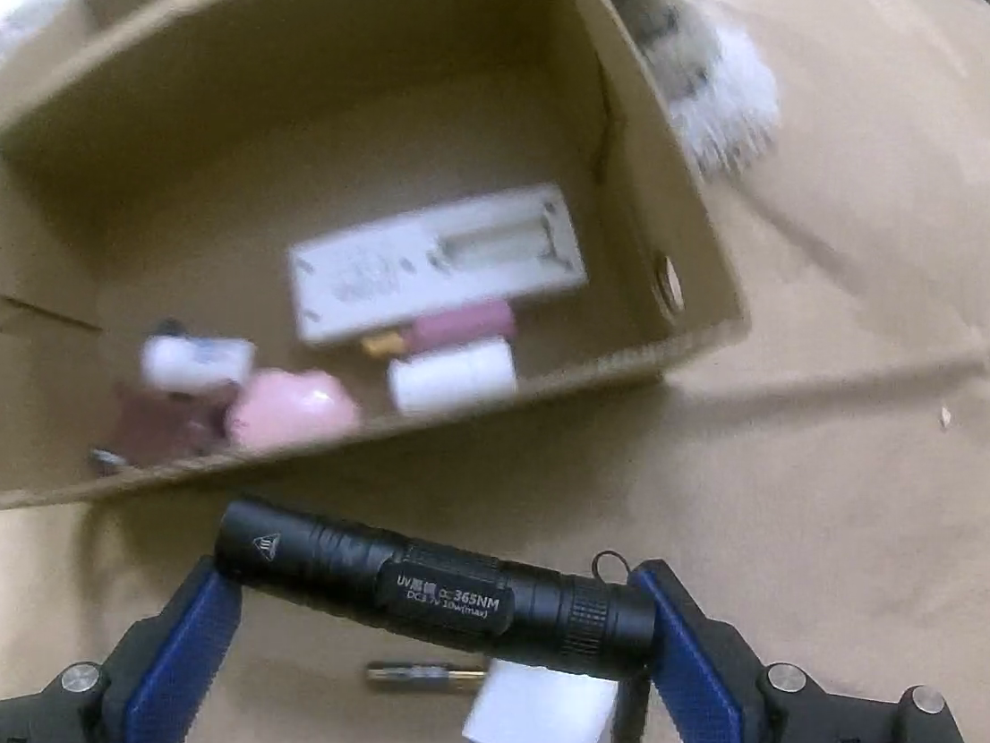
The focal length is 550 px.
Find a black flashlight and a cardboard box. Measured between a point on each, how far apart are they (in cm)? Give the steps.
Black flashlight: at (383, 579), depth ~ 10.1 cm
Cardboard box: at (397, 34), depth ~ 21.5 cm
Difference in the image plane ~ 21.3 cm
Depth difference = 21.5 - 10.1 = 11.4 cm
Total distance = sqrt(difference in the image plane**2 + depth difference**2) = sqrt(21.3**2 + 11.4**2) = 24.2 cm
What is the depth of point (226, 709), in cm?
19.8
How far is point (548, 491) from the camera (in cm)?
21.3
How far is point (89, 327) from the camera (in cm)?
27.5
